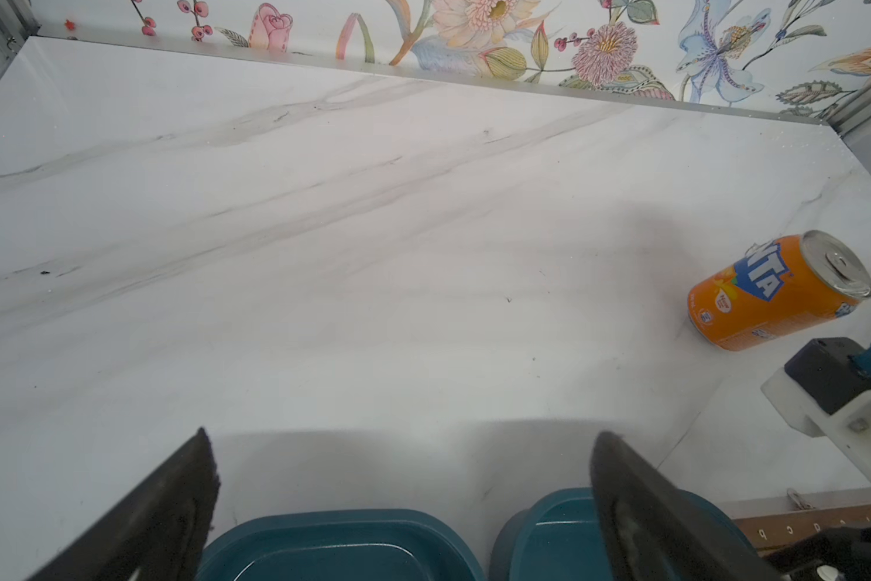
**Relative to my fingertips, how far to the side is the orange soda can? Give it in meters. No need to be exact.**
0.30 meters to the right

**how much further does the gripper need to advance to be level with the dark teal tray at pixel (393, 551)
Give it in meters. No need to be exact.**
Approximately 0.08 meters

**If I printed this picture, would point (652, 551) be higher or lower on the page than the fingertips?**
Lower

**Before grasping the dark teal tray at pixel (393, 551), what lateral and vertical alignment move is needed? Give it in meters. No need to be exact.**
0.01 meters to the left and 0.20 meters down

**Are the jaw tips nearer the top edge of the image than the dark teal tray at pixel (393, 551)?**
Yes

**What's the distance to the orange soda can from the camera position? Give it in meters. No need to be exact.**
Approximately 0.30 meters

